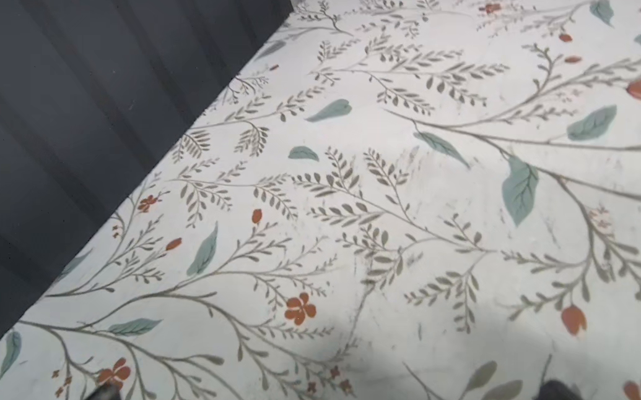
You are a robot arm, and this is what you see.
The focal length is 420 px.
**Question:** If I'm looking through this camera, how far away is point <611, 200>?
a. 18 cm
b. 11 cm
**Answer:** a. 18 cm

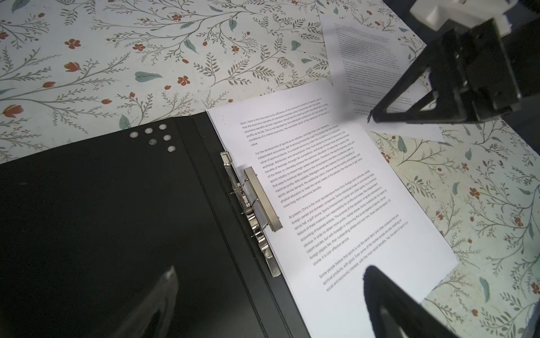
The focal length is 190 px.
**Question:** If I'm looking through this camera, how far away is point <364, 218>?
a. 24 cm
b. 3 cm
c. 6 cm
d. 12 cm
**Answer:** a. 24 cm

